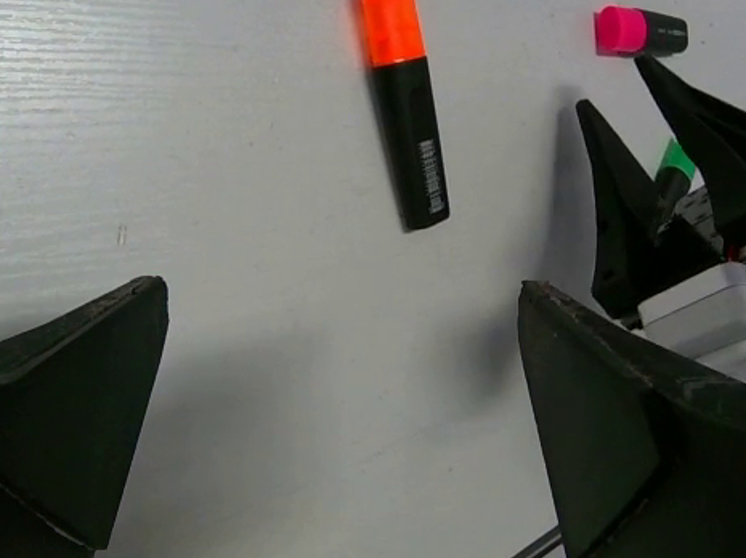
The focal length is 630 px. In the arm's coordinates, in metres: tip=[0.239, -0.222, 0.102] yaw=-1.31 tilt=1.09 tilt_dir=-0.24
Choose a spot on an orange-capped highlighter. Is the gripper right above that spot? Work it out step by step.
Orange-capped highlighter: pixel (397, 55)
Where the gripper would land: (173, 273)
Gap right in the image ≈ 0.088 m
Gap up in the image ≈ 0.086 m
Image right, in the arm's axes = (cos(yaw), sin(yaw)) = (cos(-1.31), sin(-1.31)) = (0.258, -0.966)
Image up, in the arm's axes = (-sin(yaw), cos(yaw)) = (0.966, 0.258)
Move = gap right × image right + gap up × image up = 0.088 × (0.258, -0.966) + 0.086 × (0.966, 0.258) = (0.106, -0.063) m
Goal = tip + move = (0.239, -0.222) + (0.106, -0.063) = (0.345, -0.285) m
Length of the move = √(0.106² + (-0.063)²) = 0.123 m
Lined up (within 0.02 m)? 0.123 ≥ 0.02, so no
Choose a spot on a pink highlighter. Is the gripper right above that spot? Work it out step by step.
Pink highlighter: pixel (624, 31)
Where the gripper would land: (173, 273)
Gap right in the image ≈ 0.271 m
Gap up in the image ≈ 0.133 m
Image right, in the arm's axes = (cos(yaw), sin(yaw)) = (cos(-1.31), sin(-1.31)) = (0.258, -0.966)
Image up, in the arm's axes = (-sin(yaw), cos(yaw)) = (0.966, 0.258)
Move = gap right × image right + gap up × image up = 0.271 × (0.258, -0.966) + 0.133 × (0.966, 0.258) = (0.198, -0.227) m
Goal = tip + move = (0.239, -0.222) + (0.198, -0.227) = (0.437, -0.449) m
Length of the move = √(0.198² + (-0.227)²) = 0.301 m
Lined up (within 0.02 m)? 0.301 ≥ 0.02, so no
